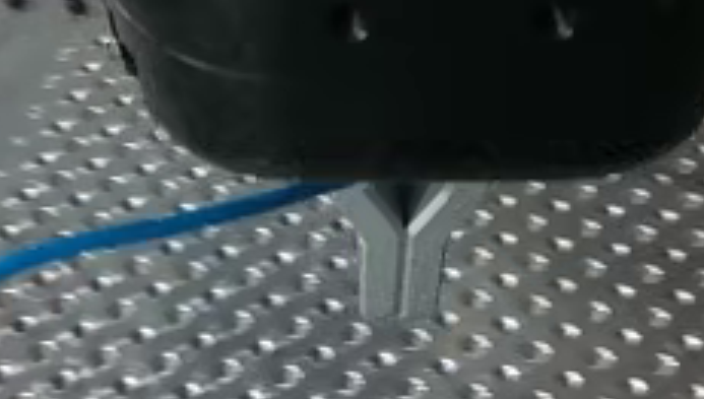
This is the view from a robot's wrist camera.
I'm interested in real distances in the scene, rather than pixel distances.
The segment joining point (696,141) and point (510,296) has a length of 121mm.
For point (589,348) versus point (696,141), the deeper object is point (696,141).
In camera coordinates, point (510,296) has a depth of 320mm.
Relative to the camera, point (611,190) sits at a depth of 361mm.
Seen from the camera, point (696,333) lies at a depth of 313mm.
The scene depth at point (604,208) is 354mm.
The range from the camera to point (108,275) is 321mm.
